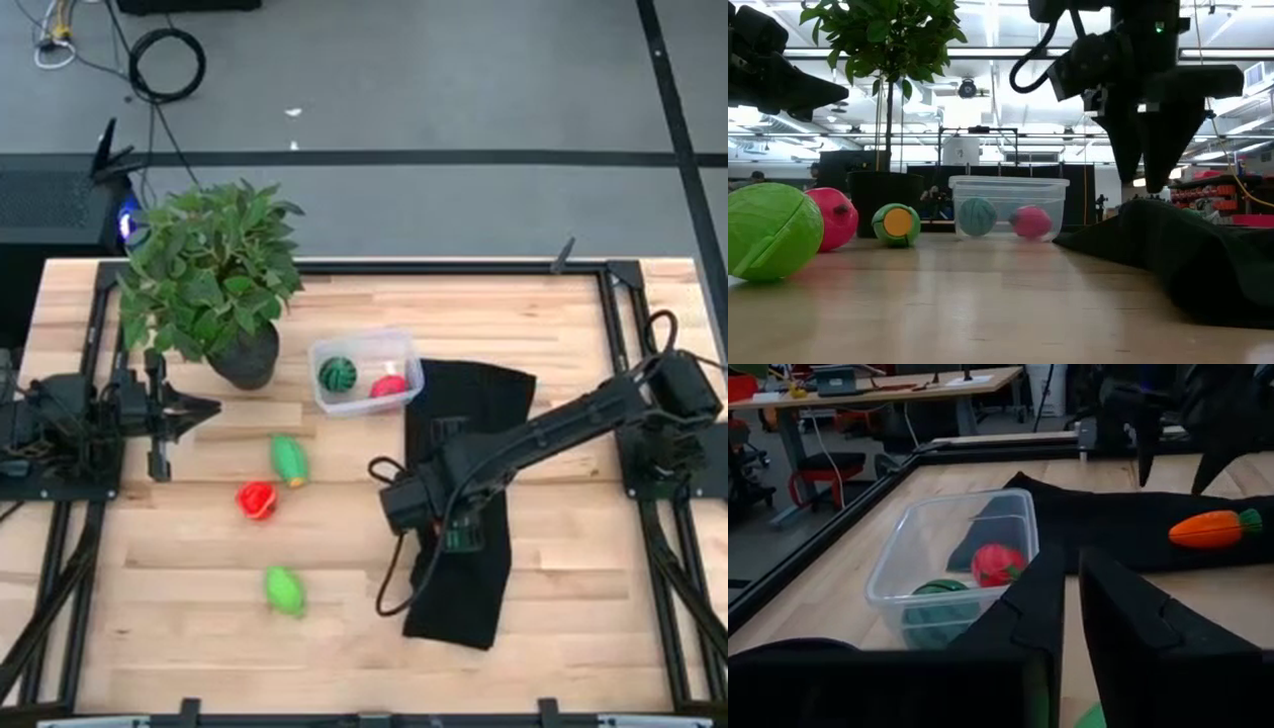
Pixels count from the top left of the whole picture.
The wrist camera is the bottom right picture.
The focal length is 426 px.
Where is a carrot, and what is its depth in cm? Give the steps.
Location: (1213, 529)
Edge pixels: (1169, 531), (1260, 527)
Span in pixels = sqrt((1260 - 1169)^2 + (531 - 527)^2) = 91 px
Actual span: about 9.3 cm
Depth = focal length * actual span / span in pixels = 426 * 9.3 / 91 = 43.5 cm
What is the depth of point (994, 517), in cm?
44.2
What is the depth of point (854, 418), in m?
3.92
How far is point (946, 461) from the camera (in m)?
0.82
